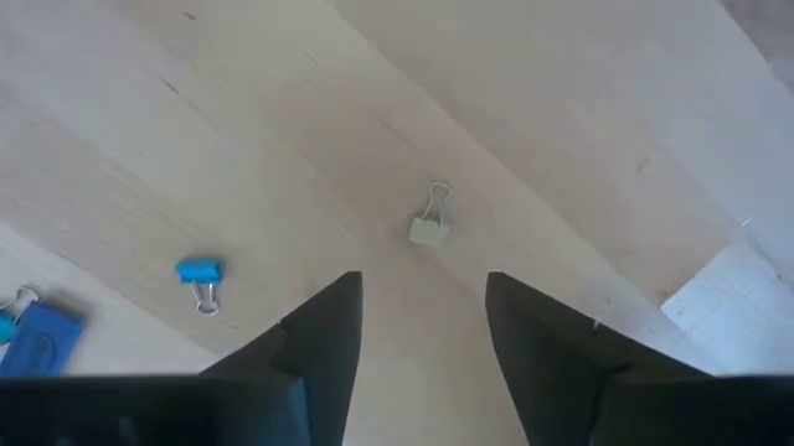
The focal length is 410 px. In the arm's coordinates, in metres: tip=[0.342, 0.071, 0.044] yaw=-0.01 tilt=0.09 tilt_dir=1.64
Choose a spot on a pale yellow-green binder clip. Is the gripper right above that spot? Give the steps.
Pale yellow-green binder clip: at (428, 227)
Where the gripper would land: (426, 235)
Error right in the image ≈ 0.001 m
Error up in the image ≈ 0.004 m
Image right, in the arm's axes = (cos(yaw), sin(yaw)) = (cos(-0.01), sin(-0.01)) = (1.000, -0.010)
Image up, in the arm's axes = (-sin(yaw), cos(yaw)) = (0.010, 1.000)
Move = error right * image right + error up * image up = 0.001 * (1.000, -0.010) + 0.004 * (0.010, 1.000) = (0.001, 0.004) m
Goal = tip + move = (0.342, 0.071) + (0.001, 0.004) = (0.343, 0.075) m
Length of the move = sqrt(0.001^2 + 0.004^2) = 0.004 m
Lined up (within 0.02 m)? 0.004 < 0.02, so yes
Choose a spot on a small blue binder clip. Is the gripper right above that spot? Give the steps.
Small blue binder clip: at (200, 271)
Where the gripper would land: (426, 235)
Error right in the image ≈ -0.089 m
Error up in the image ≈ -0.013 m
Image right, in the arm's axes = (cos(yaw), sin(yaw)) = (cos(-0.01), sin(-0.01)) = (1.000, -0.010)
Image up, in the arm's axes = (-sin(yaw), cos(yaw)) = (0.010, 1.000)
Move = error right * image right + error up * image up = -0.089 * (1.000, -0.010) + (-0.013) * (0.010, 1.000) = (-0.089, -0.012) m
Goal = tip + move = (0.342, 0.071) + (-0.089, -0.012) = (0.253, 0.059) m
Length of the move = sqrt((-0.089)^2 + (-0.012)^2) = 0.090 m
Lined up (within 0.02 m)? 0.090 >= 0.02, so no
